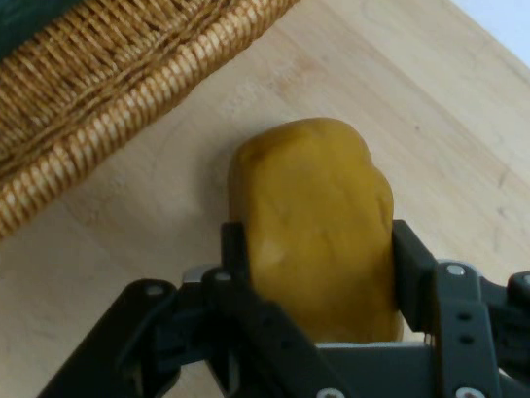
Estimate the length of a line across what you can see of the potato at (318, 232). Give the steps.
Actual size: about 4.4 cm
Edges: (245, 239), (391, 226)
Apparent size = sqrt((391 - 245)^2 + (239 - 226)^2) = 147 px
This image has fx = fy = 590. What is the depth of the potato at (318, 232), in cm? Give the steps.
Distance from the camera = focal length * actual size / apparent size = 590 * 4.4 / 147 = 17.7 cm
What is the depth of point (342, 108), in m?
0.26
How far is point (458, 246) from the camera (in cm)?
24.2
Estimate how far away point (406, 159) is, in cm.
25.1
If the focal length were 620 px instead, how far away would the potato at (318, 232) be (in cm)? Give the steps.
Distance from the camera = focal length * actual size / apparent size = 620 * 4.4 / 147 = 18.6 cm
